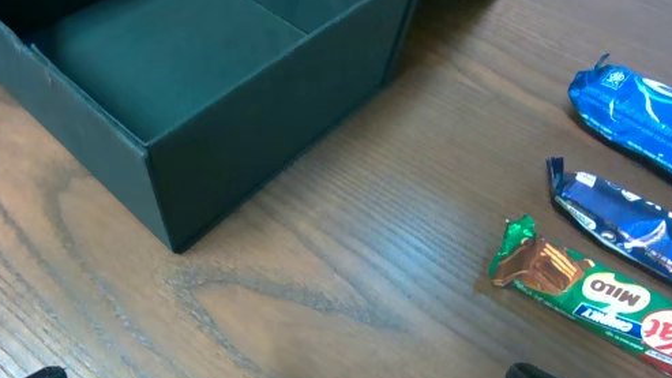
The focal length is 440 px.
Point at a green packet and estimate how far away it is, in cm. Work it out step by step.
Pixel: (588, 292)
Endpoints: (601, 335), (629, 280)
Apparent size = sqrt((629 - 601)**2 + (335 - 280)**2) = 62 px
Real size ~ 2.9 cm
Distance = focal length * real size / apparent size = 440 * 2.9 / 62 = 20.6 cm
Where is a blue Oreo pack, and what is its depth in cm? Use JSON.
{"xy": [645, 116], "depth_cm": 24.3}
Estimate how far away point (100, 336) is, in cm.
20.1
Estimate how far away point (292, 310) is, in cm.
21.3
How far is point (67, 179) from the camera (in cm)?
24.1
